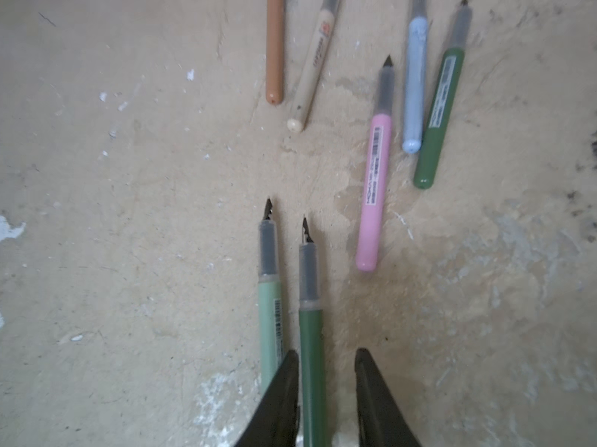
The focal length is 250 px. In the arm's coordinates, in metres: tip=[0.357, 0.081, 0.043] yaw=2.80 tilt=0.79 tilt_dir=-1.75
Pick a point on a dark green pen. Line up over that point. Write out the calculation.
Dark green pen: at (311, 348)
Going straight down, the gripper lands at: (331, 352)
Offset right in the image ≈ -0.009 m
Offset up in the image ≈ 0.002 m
Image right, in the arm's axes = (cos(yaw), sin(yaw)) = (cos(2.80), sin(2.80)) = (-0.942, 0.335)
Image up, in the arm's axes = (-sin(yaw), cos(yaw)) = (-0.335, -0.942)
Move = offset right × image right + offset up × image up = -0.009 × (-0.942, 0.335) + 0.002 × (-0.335, -0.942) = (0.008, -0.005) m
Goal = tip + move = (0.357, 0.081) + (0.008, -0.005) = (0.365, 0.076) m
Length of the move = √(0.008² + (-0.005)²) = 0.009 m
Already lined up (within 0.02 m)? 0.009 < 0.02, so yes
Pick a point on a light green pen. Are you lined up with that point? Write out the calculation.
Light green pen: at (270, 321)
Going straight down, the gripper lands at: (331, 352)
Offset right in the image ≈ -0.028 m
Offset up in the image ≈ 0.013 m
Image right, in the arm's axes = (cos(yaw), sin(yaw)) = (cos(2.80), sin(2.80)) = (-0.942, 0.335)
Image up, in the arm's axes = (-sin(yaw), cos(yaw)) = (-0.335, -0.942)
Move = offset right × image right + offset up × image up = -0.028 × (-0.942, 0.335) + 0.013 × (-0.335, -0.942) = (0.022, -0.022) m
Goal = tip + move = (0.357, 0.081) + (0.022, -0.022) = (0.379, 0.059) m
Length of the move = √(0.022² + (-0.022)²) = 0.031 m
Lined up (within 0.02 m)? 0.031 ≥ 0.02, so no
